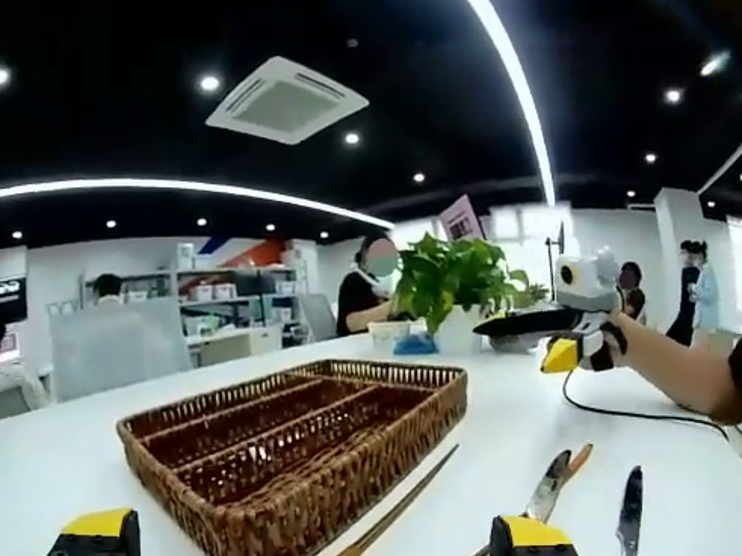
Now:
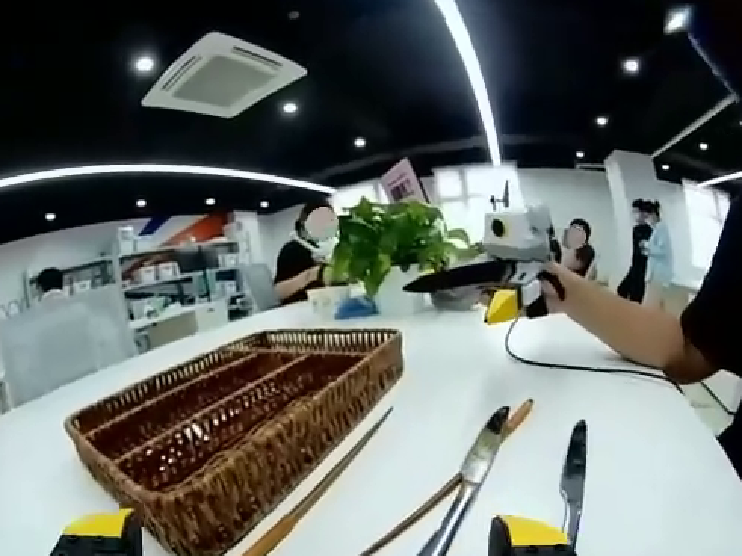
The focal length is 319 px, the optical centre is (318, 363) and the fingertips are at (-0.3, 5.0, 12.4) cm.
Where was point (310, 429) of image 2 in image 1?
[381, 460]
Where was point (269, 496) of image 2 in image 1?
[335, 524]
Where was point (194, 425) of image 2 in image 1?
[258, 444]
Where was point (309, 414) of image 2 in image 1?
[382, 445]
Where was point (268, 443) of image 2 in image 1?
[342, 470]
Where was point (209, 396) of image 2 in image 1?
[271, 418]
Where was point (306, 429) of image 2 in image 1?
[377, 460]
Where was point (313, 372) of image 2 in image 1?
[378, 404]
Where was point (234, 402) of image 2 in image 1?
[301, 426]
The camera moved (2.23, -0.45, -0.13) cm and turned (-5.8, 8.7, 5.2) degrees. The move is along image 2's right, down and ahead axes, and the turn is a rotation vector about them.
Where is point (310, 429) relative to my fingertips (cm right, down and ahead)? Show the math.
Same point in image 1: (381, 460)
Lens distortion: too large to triangulate
Depth: about 22.8 cm
Right of the camera = (x - centre x) * depth / focal length = (310 - 318) * 22.8 / 319 = -0.6 cm
Down from the camera = (y - centre y) * depth / focal length = (429 - 363) * 22.8 / 319 = 4.7 cm
From the fingertips = (right, down, depth) - fingertips = (-0.6, 4.7, 22.8) - (-0.3, 5.0, 12.4) = (-0.3, -0.3, 10.4) cm
Between the fingers? no
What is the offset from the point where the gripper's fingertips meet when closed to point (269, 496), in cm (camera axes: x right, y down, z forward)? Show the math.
Same point in image 1: (335, 524)
Lens distortion: too large to triangulate
Depth: about 19.1 cm
Right of the camera: about -3.1 cm
Down from the camera: about 8.6 cm
From the fingertips = (right, down, depth) - fingertips = (-3.1, 8.6, 19.1) - (-0.3, 5.0, 12.4) = (-2.8, 3.6, 6.7) cm
Between the fingers? no
